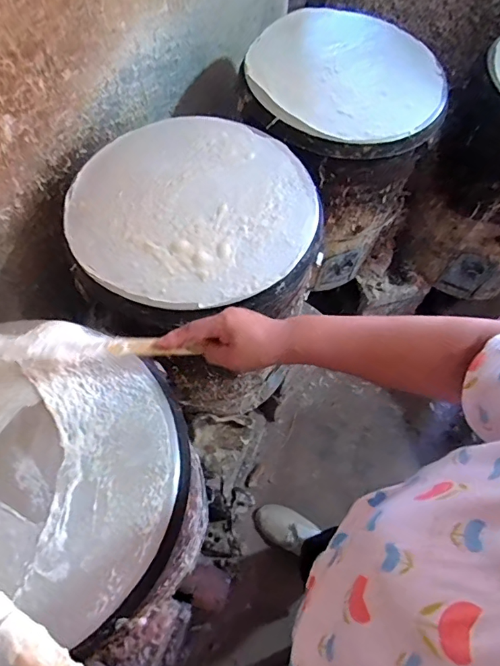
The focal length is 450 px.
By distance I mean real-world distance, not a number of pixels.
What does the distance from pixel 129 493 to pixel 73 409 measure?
0.119 m

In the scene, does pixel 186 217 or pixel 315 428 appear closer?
pixel 186 217

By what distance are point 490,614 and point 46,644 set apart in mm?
291

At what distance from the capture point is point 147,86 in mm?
868

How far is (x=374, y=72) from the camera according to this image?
814 mm

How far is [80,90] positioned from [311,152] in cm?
39.1

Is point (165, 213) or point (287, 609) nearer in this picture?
point (165, 213)

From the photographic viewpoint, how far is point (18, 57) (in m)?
0.598

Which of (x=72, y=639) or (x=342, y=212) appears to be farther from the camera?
(x=342, y=212)

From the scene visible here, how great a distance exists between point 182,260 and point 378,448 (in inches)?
40.83

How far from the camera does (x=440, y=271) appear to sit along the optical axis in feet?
3.832

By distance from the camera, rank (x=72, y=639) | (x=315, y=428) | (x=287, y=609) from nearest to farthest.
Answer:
(x=72, y=639)
(x=287, y=609)
(x=315, y=428)

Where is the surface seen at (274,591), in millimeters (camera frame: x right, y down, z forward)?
(67, 698, 1216)

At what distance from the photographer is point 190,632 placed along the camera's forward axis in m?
1.171

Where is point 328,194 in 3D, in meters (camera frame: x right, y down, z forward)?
(0.153, -0.270, 0.874)

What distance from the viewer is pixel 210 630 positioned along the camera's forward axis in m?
1.181

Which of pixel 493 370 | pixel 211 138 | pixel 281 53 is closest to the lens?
pixel 493 370

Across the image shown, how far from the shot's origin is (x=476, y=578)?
278 mm

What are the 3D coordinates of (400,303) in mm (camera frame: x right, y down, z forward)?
(421, -82, 1259)

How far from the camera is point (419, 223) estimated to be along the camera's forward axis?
3.725 ft

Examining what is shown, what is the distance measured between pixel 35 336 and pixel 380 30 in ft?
2.849

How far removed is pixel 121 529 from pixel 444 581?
0.321 metres

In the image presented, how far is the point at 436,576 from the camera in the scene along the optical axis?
0.296m
